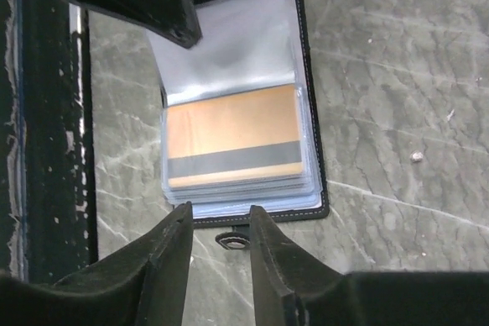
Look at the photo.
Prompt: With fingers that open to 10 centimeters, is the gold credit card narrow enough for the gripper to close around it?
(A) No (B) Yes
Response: B

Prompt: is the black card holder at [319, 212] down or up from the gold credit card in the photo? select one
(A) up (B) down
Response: B

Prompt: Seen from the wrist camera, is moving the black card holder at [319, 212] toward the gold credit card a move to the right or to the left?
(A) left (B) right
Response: A

